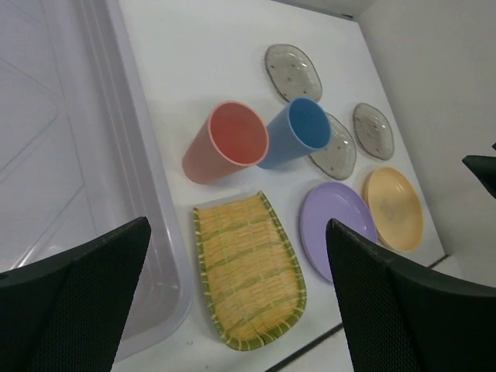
Projected onto the approach axis, the distance from the fingertips to the tray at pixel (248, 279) comes to 11 centimetres.
The pink cup lies ahead of the gripper tips, along the gripper axis, by 26 centimetres.
